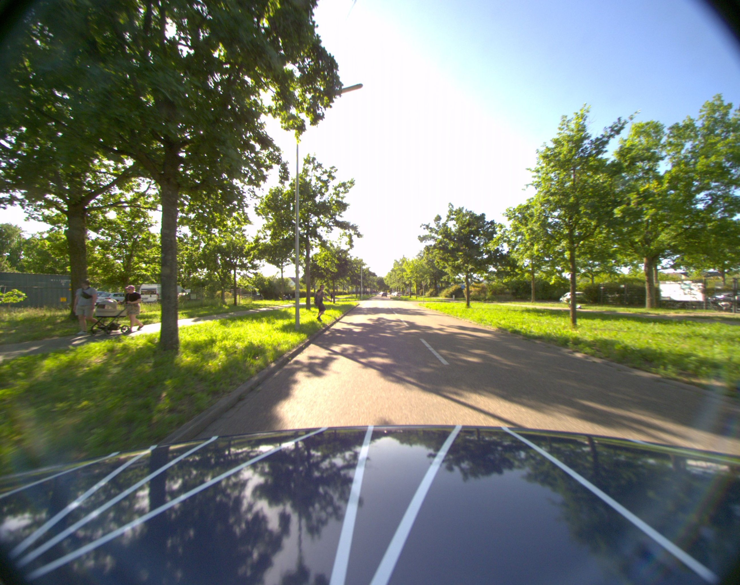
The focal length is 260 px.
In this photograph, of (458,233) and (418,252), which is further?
(418,252)

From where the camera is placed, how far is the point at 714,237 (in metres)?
13.1

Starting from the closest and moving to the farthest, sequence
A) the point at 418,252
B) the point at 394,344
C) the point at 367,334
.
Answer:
1. the point at 394,344
2. the point at 367,334
3. the point at 418,252

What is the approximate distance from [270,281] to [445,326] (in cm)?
4974

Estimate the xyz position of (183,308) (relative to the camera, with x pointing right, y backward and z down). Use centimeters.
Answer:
(-1519, -2100, 103)

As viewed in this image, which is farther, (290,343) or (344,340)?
(344,340)

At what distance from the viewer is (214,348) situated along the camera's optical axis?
6912mm

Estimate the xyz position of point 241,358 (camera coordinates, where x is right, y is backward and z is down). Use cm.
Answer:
(-295, -589, 143)

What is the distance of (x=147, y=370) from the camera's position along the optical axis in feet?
16.7

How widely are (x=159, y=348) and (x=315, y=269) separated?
76.9 feet

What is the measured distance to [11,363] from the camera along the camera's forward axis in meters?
5.68

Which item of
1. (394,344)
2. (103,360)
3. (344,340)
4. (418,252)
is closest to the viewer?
(103,360)

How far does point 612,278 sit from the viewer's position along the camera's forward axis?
42.9m

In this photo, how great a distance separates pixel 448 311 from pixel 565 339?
1237 centimetres

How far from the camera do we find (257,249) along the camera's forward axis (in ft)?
51.7

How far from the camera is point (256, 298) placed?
38.1 meters

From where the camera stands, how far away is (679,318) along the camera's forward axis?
15.4 metres

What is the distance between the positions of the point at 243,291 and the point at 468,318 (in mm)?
25531

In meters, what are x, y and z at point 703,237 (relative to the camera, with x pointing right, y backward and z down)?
(19.89, -15.54, -3.45)

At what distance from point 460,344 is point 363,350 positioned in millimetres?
3337

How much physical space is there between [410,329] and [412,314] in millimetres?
8211

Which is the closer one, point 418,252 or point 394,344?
point 394,344

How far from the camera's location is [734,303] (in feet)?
50.6
